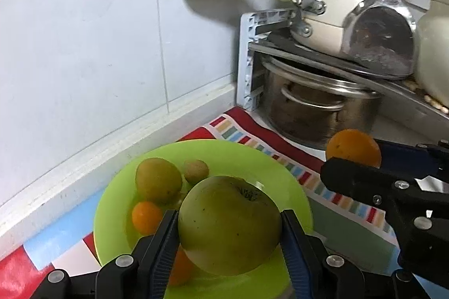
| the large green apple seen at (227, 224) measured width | 2 in. |
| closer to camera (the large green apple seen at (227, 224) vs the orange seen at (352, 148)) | The large green apple. |
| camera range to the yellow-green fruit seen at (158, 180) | 9 in. |
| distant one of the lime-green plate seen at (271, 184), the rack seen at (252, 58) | The rack. |
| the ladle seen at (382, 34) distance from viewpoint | 8 in. |
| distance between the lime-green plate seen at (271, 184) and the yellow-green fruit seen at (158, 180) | 5 in. |
